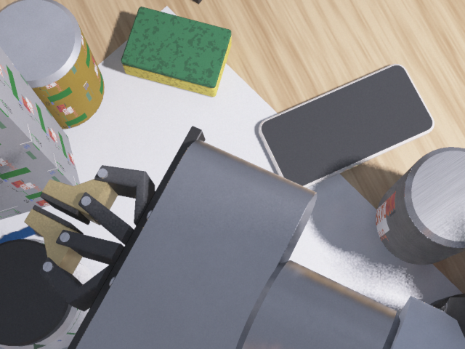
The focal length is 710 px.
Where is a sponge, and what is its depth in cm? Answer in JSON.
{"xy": [176, 51], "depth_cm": 61.6}
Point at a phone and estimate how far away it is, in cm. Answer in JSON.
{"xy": [346, 126], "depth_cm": 62.1}
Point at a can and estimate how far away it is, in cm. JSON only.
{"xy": [426, 209], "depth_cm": 50.0}
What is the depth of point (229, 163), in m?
0.33
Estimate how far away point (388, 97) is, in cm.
62.8
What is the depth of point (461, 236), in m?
0.50
